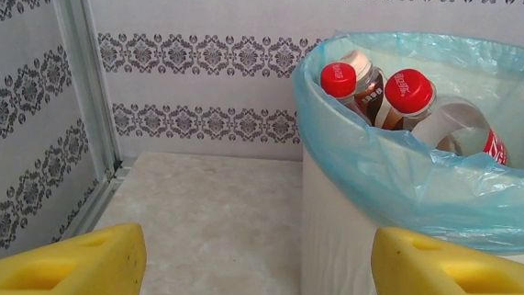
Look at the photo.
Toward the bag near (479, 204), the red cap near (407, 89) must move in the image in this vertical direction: down.
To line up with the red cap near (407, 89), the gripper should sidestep right.
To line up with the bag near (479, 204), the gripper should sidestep right.
